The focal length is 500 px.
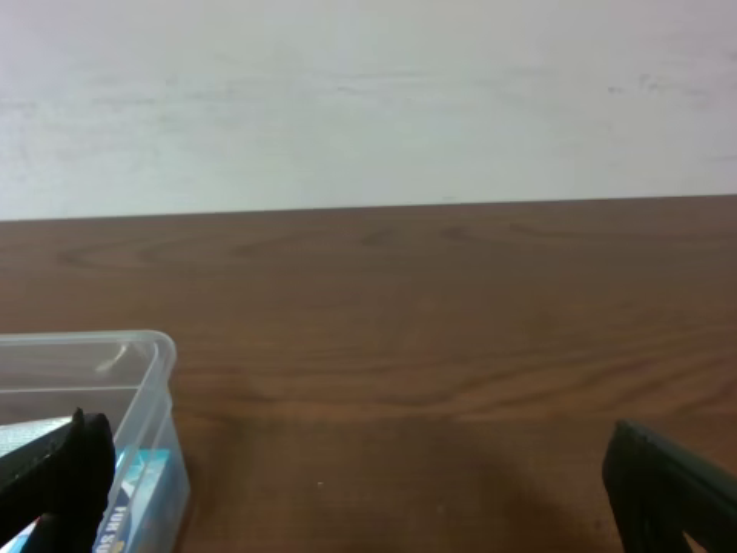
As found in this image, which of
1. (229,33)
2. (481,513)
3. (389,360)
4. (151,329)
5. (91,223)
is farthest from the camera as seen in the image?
(91,223)

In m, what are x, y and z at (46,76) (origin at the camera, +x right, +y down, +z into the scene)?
(-0.351, -0.219, 0.530)

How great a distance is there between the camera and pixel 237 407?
0.337m

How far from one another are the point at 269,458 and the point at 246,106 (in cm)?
39.7

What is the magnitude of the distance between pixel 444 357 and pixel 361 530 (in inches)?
5.88

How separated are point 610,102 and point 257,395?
1.622 feet

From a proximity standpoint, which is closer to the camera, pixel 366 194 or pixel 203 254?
pixel 203 254

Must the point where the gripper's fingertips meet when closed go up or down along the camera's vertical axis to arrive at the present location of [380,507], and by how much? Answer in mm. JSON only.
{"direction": "down", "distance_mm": 91}

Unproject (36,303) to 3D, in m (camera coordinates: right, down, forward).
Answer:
(-0.310, 0.025, 0.455)

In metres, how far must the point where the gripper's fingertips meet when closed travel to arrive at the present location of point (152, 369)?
0.163

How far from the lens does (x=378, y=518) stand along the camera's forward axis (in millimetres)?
264

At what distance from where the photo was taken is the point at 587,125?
0.572 m

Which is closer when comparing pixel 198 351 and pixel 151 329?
pixel 198 351

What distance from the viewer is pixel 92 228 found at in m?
0.598

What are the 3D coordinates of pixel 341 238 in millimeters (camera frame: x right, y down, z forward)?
(-30, -41, 549)

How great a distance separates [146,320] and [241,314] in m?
0.083

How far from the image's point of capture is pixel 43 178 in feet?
1.938

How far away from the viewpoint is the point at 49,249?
1.810 ft

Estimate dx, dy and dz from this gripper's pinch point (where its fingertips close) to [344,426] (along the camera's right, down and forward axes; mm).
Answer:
(-13, 62, 225)

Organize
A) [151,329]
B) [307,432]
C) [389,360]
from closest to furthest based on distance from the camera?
[307,432] → [389,360] → [151,329]

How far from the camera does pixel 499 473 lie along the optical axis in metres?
0.286

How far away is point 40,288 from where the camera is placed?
0.479 metres

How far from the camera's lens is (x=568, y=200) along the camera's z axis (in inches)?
24.43

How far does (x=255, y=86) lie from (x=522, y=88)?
0.963 feet

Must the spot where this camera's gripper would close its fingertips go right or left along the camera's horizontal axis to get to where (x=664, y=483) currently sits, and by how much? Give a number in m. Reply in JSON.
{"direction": "right", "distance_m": 0.049}

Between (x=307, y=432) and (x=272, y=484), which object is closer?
(x=272, y=484)

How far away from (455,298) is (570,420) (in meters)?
0.152
